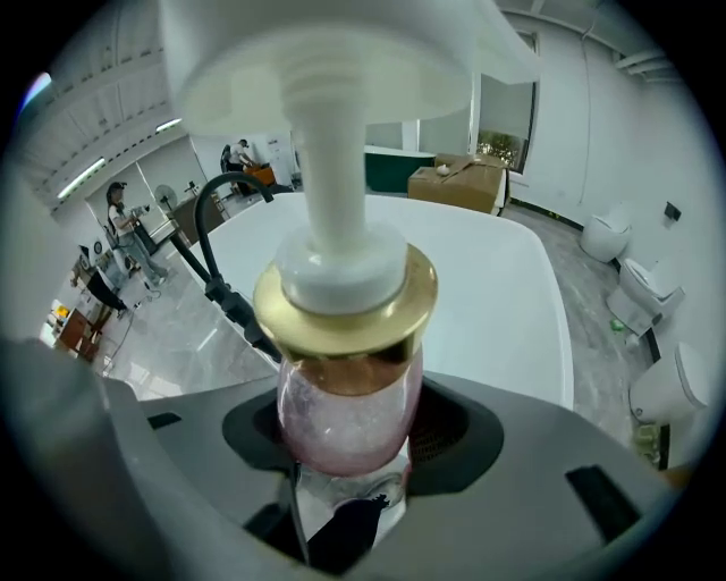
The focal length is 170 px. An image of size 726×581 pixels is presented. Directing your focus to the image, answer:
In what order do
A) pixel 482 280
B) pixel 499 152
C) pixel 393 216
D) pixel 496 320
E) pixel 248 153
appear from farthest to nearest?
pixel 248 153, pixel 499 152, pixel 393 216, pixel 482 280, pixel 496 320

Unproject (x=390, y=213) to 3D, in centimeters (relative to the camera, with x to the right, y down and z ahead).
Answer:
(10.4, -27.1, 59.9)

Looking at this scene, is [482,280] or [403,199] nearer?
[482,280]

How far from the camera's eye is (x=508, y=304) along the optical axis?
0.994ft

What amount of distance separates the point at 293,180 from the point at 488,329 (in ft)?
14.599

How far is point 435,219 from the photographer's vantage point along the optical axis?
0.533 meters

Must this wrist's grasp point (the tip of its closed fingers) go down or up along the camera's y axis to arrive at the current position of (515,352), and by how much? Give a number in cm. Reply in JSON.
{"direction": "down", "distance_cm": 6.9}

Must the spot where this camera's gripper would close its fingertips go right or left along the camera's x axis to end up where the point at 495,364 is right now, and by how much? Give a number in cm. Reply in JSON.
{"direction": "right", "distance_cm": 24.5}

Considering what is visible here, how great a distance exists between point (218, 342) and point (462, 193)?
6.914ft

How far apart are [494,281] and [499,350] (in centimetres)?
16.6

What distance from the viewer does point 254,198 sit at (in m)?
3.469

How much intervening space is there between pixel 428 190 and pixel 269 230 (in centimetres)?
124.5

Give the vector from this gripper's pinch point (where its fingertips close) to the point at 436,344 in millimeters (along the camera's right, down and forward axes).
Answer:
(144, 54, 189)

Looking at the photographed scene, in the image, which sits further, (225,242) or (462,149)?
(462,149)

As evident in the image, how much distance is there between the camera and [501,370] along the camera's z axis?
0.773 feet

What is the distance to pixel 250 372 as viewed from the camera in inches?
32.13

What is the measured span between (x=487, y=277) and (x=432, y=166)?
2.096 metres

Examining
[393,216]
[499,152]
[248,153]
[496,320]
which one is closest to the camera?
[496,320]

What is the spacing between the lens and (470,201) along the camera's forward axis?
114.3cm

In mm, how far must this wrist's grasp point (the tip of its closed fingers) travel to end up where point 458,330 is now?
276

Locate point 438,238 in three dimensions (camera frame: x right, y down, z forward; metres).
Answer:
(0.223, -0.142, 0.470)

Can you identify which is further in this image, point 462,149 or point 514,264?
point 462,149

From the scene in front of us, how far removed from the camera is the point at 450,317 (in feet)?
1.049

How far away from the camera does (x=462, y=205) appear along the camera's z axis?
1205mm

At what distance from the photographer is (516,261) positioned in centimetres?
36.5

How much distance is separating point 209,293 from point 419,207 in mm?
688

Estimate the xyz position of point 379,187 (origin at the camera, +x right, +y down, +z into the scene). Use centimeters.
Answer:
(24.9, -146.4, 230.6)
